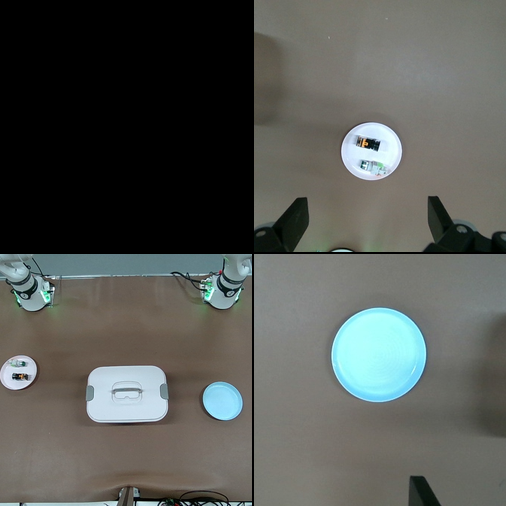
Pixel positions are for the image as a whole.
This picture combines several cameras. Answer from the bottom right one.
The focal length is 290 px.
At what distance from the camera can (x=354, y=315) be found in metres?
0.58

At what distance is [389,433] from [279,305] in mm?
348

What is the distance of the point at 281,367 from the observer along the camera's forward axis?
1.908ft

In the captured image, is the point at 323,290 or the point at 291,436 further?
the point at 291,436

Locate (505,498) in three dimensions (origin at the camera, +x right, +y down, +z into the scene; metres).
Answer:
(0.272, 0.261, 0.678)

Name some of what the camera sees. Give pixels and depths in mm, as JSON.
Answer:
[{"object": "empty light-blue plate", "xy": [379, 354], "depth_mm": 595}]

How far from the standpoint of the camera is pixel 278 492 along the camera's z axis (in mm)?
623

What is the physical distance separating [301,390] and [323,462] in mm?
166

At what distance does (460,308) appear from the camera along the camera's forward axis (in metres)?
0.60

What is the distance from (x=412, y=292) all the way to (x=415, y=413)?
0.25 metres

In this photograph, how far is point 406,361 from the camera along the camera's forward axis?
601 mm

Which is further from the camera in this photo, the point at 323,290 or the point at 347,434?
the point at 347,434

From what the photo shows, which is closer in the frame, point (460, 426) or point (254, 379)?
point (254, 379)

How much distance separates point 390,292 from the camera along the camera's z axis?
1.909 feet

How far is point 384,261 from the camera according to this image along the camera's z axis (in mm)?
571

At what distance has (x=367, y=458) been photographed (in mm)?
632

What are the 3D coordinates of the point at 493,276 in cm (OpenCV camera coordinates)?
(21.8, -20.1, 59.7)

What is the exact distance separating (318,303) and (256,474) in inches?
15.55
